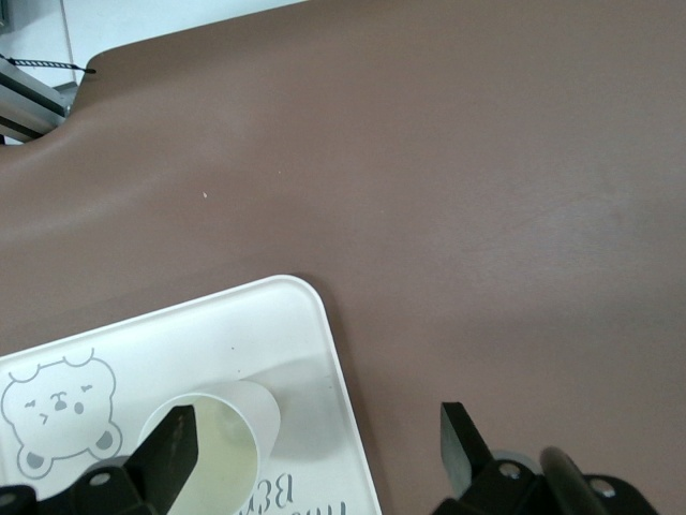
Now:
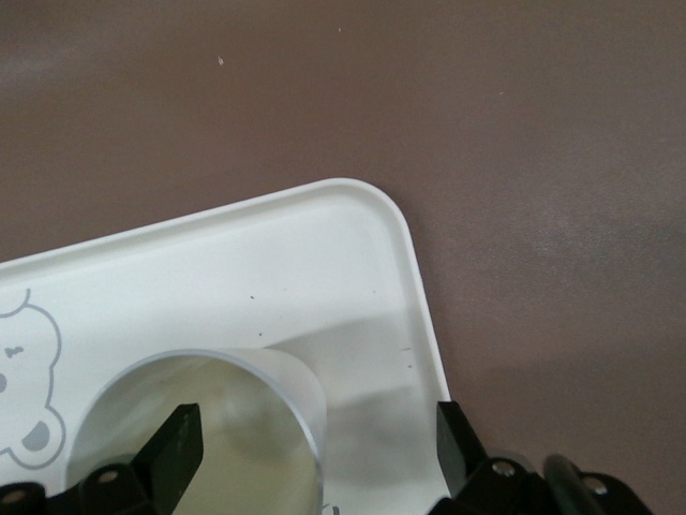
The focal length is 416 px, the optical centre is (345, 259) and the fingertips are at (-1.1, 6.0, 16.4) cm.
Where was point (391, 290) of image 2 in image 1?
[317, 341]
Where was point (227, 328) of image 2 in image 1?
[218, 368]
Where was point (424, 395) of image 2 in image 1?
[339, 405]
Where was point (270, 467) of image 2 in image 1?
[247, 451]
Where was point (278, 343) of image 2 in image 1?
[249, 376]
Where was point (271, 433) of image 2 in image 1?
[247, 431]
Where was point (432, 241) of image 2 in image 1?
[341, 308]
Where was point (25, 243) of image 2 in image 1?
[88, 319]
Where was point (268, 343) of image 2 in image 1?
[243, 377]
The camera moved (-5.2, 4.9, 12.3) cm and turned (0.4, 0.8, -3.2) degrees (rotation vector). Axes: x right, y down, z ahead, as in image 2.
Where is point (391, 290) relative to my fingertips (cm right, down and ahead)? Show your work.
Match in image 1: (317, 341)
Lens distortion: small
Without the rotation = (317, 341) rotated by (-0.4, -0.8, 3.2) degrees = (306, 342)
Parallax in x = 306 - 391 = -85 px
Pixels from centre = 306 - 345 = -39 px
Depth = (focal length * move right - pixels from centre * move ahead) / parallax = (416 * (-5.2) - (-39) * 12.3) / (-85) = (-2163.2 - (-479.7)) / (-85) = -1683.5 / (-85) = 19.8 cm
Right of the camera = (x - centre x) * depth / focal length = (391 - 345) * 19.8 / 416 = 2.2 cm
Down from the camera = (y - centre y) * depth / focal length = (290 - 259) * 19.8 / 416 = 1.5 cm
From the fingertips = (right, down, depth) - fingertips = (2.2, 1.5, 19.8) - (-1.1, 6.0, 16.4) = (3.3, -4.5, 3.4) cm
Between the fingers? no
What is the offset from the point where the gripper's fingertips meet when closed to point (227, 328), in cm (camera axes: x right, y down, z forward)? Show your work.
Match in image 1: (218, 368)
Lens distortion: small
Without the rotation = (218, 368) rotated by (-0.4, -0.8, 3.2) degrees = (205, 364)
Parallax in y = 364 - 328 = 36 px
Pixels from centre = 364 - 259 = 105 px
Depth = (focal length * move down - pixels from centre * move ahead) / parallax = (416 * 4.9 - 105 * 12.3) / 36 = (2038.4 - 1291.5) / 36 = 746.9 / 36 = 20.7 cm
Right of the camera = (x - centre x) * depth / focal length = (227 - 345) * 20.7 / 416 = -5.9 cm
Down from the camera = (y - centre y) * depth / focal length = (328 - 259) * 20.7 / 416 = 3.4 cm
From the fingertips = (right, down, depth) - fingertips = (-5.9, 3.4, 20.7) - (-1.1, 6.0, 16.4) = (-4.8, -2.6, 4.3) cm
Between the fingers? no
